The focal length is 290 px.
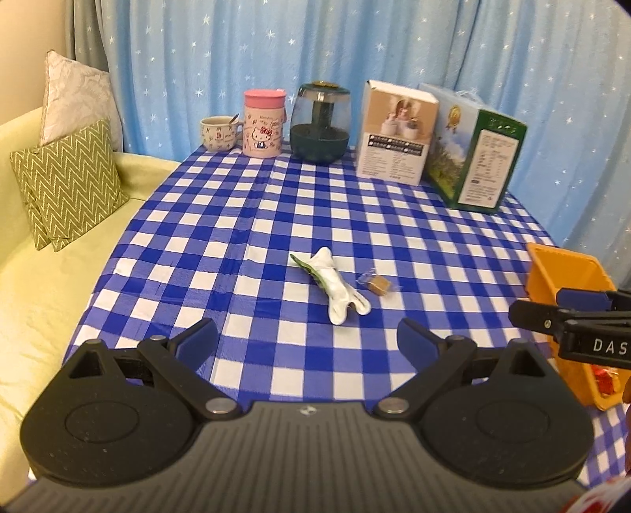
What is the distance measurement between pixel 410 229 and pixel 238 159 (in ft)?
1.21

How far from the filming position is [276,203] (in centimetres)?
45.8

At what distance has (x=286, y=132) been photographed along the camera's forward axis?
2.103 feet

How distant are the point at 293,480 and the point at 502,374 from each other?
2.43 inches

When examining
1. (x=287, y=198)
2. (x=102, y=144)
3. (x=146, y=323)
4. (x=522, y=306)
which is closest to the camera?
(x=522, y=306)

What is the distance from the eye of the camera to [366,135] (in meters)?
0.52

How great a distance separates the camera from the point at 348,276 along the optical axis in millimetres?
355

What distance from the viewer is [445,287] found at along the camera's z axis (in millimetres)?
355

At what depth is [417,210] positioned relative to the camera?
0.49 metres

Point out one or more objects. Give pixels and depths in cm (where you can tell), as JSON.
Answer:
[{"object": "green box", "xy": [478, 154], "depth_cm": 43.6}, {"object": "patterned mug", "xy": [219, 131], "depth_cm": 56.8}, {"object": "dark glass jar", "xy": [320, 124]}, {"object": "small brown wrapped candy", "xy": [378, 284], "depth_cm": 33.7}, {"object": "pink Hello Kitty cup", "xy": [263, 124], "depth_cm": 55.6}, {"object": "white box", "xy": [396, 131], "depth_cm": 50.7}]

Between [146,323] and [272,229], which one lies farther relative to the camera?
[272,229]

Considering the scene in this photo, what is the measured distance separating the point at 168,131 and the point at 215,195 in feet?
2.56

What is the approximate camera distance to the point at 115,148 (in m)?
0.99

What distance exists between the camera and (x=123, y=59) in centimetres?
82.1

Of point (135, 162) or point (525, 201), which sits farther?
point (135, 162)

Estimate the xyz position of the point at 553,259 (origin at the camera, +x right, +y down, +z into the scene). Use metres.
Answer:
(0.386, 0.015, 0.340)

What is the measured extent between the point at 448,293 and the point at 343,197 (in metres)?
0.24

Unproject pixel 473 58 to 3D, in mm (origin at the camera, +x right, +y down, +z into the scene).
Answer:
(447, -513, 571)
